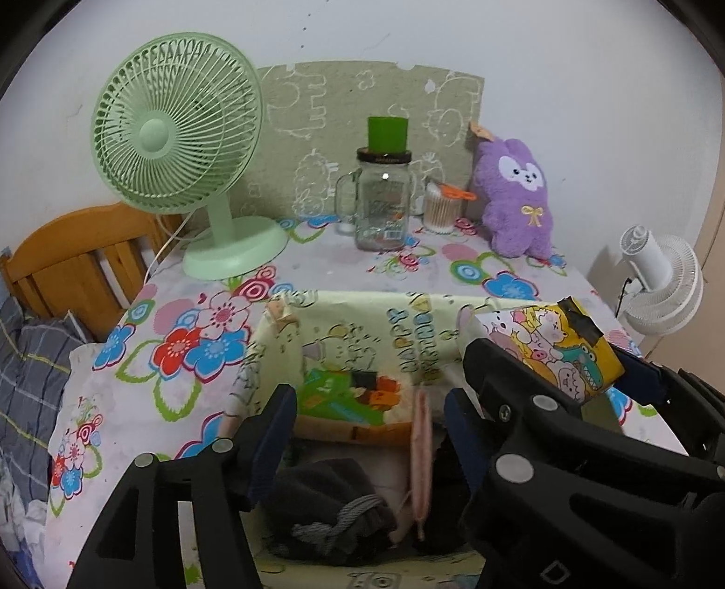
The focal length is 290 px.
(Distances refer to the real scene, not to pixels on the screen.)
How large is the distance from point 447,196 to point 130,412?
1.568 ft

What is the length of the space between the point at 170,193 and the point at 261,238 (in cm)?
16.9

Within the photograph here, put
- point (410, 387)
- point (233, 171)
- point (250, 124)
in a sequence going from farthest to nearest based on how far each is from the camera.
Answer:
point (233, 171), point (250, 124), point (410, 387)

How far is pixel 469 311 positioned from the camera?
0.554ft

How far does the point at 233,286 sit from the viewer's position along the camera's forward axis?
0.344m

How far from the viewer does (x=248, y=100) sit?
0.221 metres

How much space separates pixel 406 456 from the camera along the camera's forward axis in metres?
0.152

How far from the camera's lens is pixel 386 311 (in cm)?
17.0

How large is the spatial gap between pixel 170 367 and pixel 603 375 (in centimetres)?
33.8

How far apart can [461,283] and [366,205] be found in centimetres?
15.8

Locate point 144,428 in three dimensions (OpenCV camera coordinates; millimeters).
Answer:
(-198, 115, 182)

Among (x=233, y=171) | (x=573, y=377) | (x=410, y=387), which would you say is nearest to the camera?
(x=573, y=377)

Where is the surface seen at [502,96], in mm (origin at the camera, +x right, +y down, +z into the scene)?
(244, -361, 379)

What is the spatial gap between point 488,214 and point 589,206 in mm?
368

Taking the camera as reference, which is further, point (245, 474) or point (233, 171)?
point (233, 171)

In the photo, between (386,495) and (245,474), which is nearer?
(245,474)

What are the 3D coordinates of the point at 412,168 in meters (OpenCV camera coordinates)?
(0.087, -0.225, 0.471)

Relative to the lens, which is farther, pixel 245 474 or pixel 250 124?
pixel 250 124

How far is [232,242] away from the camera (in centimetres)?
39.1

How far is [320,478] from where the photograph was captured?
0.376 ft

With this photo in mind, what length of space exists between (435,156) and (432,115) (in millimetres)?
77

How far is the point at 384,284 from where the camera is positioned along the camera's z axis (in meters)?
0.347

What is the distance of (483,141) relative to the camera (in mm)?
414
